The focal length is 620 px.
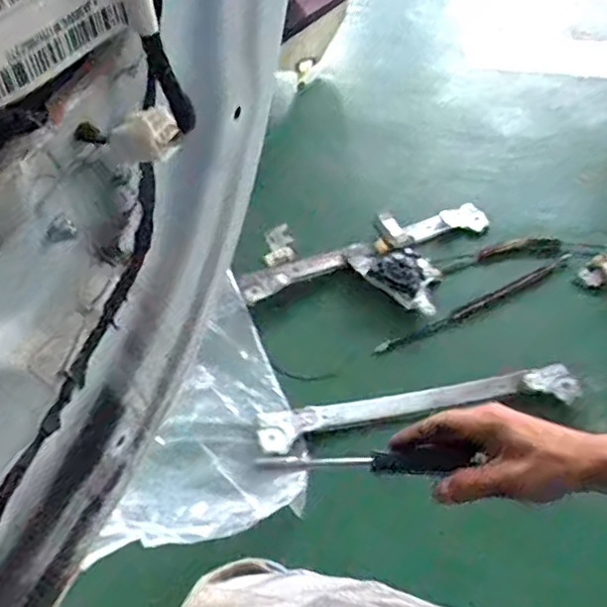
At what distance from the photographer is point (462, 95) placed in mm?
1334

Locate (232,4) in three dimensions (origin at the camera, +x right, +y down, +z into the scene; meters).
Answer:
(-0.035, -0.146, 0.304)

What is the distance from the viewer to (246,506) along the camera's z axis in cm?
83.3

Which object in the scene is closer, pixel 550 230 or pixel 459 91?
pixel 459 91

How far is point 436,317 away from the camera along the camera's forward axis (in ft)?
3.44

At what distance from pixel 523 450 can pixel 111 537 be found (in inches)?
20.30

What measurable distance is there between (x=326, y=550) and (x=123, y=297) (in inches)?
25.26

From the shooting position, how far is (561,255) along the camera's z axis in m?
1.12

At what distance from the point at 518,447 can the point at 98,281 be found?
0.34 meters

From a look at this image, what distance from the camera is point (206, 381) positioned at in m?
0.95

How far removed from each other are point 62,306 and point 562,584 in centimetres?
78.4

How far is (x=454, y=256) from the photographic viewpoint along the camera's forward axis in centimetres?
113.2

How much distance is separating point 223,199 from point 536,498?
13.07 inches

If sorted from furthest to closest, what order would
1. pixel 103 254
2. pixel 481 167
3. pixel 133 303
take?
pixel 481 167, pixel 133 303, pixel 103 254

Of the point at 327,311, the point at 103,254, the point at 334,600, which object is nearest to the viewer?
the point at 103,254

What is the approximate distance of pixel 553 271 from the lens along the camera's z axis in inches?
44.24

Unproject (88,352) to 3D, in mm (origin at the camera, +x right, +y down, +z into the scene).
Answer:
(-111, 25, 322)

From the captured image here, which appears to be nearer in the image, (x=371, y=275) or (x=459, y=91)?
(x=371, y=275)

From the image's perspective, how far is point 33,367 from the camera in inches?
11.31

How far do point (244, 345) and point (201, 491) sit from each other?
0.790ft

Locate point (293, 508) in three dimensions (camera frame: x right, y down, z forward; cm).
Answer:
(-1.4, 27.7, 84.2)

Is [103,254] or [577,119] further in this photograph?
[577,119]

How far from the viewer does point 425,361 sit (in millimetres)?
1059
